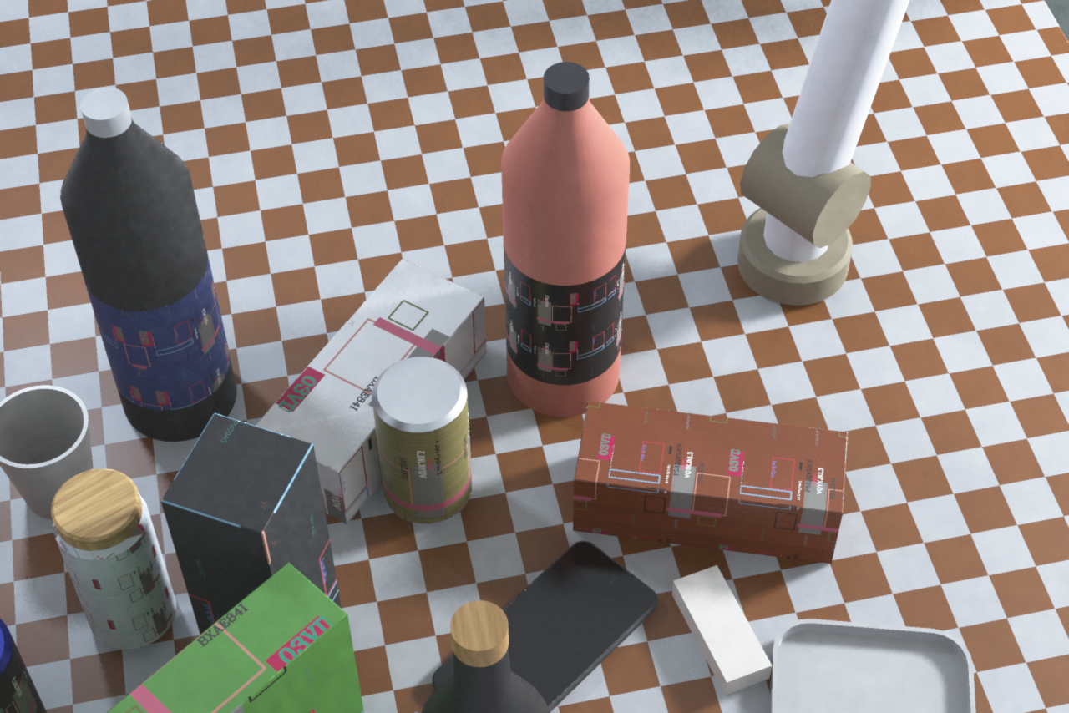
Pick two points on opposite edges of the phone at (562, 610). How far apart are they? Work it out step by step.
Real size ≈ 7.7 cm
Endpoints: (533, 581), (606, 656)
Size in the image = √((606 − 533)² + (656 − 581)²) = 105 px
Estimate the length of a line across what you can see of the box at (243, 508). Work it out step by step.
Real size ≈ 10.7 cm
Endpoints: (226, 417), (258, 586)
Size in the image = √((258 − 226)² + (586 − 417)²) = 172 px
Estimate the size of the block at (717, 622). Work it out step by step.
Real size ≈ 8.9 cm
Endpoints: (692, 574), (750, 684)
Size in the image = √((750 − 692)² + (684 − 574)²) = 124 px
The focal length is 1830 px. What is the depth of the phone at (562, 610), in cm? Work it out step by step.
Distance from the camera = focal length × real size / size in the image = 1830 × 7.7 / 105 = 134.2 cm
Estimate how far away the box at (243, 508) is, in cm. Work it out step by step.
Distance from the camera = focal length × real size / size in the image = 1830 × 10.7 / 172 = 113.8 cm
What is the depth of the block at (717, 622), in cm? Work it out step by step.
Distance from the camera = focal length × real size / size in the image = 1830 × 8.9 / 124 = 131.3 cm
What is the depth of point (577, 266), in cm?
127.0
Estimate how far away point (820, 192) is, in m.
1.382
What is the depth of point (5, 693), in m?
1.151
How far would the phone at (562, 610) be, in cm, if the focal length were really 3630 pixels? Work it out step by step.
Distance from the camera = focal length × real size / size in the image = 3630 × 7.7 / 105 = 266.2 cm
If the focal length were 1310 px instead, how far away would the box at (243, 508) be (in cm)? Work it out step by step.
Distance from the camera = focal length × real size / size in the image = 1310 × 10.7 / 172 = 81.5 cm
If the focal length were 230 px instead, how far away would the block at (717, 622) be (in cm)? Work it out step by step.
Distance from the camera = focal length × real size / size in the image = 230 × 8.9 / 124 = 16.5 cm
